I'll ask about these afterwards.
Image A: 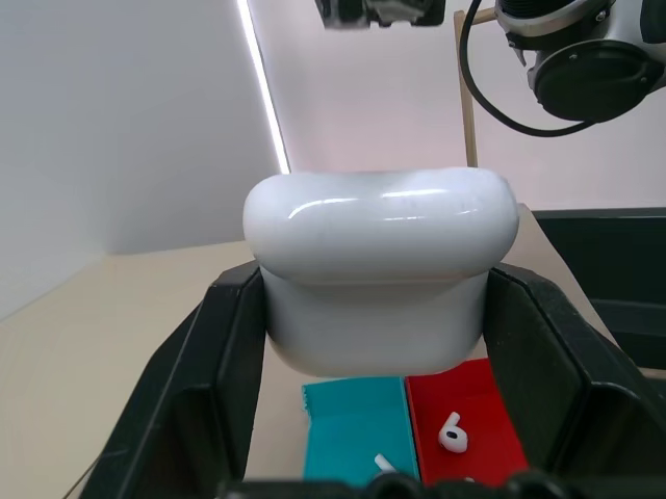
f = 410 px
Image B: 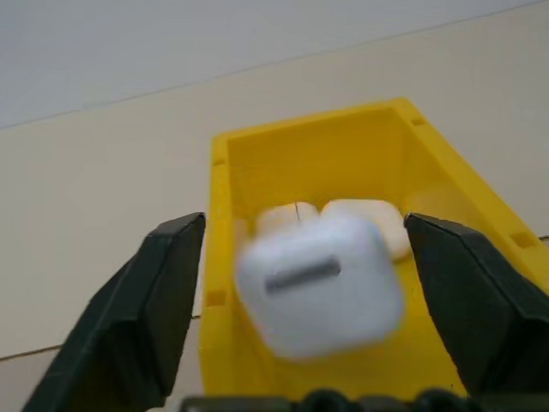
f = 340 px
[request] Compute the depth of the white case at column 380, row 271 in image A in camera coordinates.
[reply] ~7.6 centimetres
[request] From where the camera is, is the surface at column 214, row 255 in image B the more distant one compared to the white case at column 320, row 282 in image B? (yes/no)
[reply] yes
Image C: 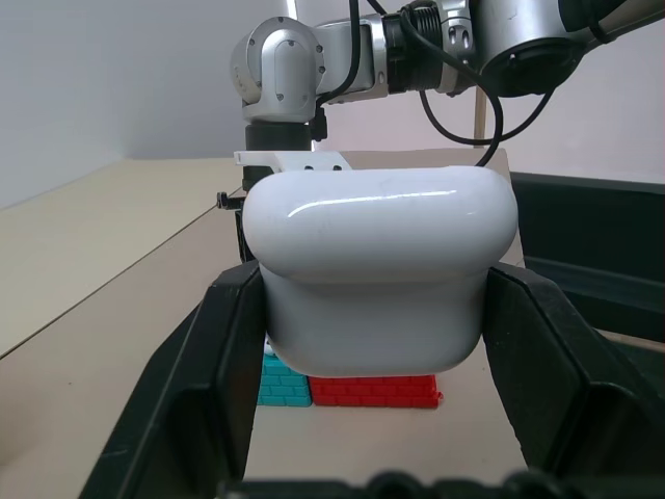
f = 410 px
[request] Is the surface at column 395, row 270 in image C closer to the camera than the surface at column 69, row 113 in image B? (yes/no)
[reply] yes
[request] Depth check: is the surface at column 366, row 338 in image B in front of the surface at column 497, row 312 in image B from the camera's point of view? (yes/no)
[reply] no
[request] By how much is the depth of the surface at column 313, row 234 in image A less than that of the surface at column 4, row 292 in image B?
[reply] 16.8 centimetres
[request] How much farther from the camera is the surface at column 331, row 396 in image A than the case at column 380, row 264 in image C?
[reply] 20.8 centimetres
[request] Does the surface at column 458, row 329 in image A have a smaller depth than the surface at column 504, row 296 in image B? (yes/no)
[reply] no
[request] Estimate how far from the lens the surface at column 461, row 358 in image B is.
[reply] ~7.3 centimetres
